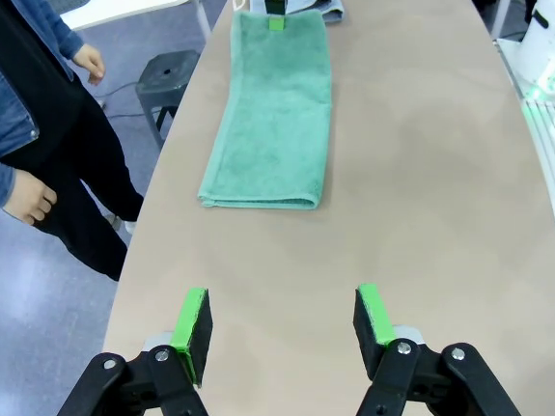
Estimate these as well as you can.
Question: Compute the norm of the vector from the bare tabletop @ (437, 191) to the surface at (429, 77). (in metres)
Answer: 0.232 m

Question: Compute the norm of the vector from the surface at (391, 217) to the surface at (457, 208). (in metres)
Answer: 0.094 m

Question: Compute the norm of the vector from the surface at (163, 180) to the surface at (238, 324). (in metres)
Answer: 0.246 m

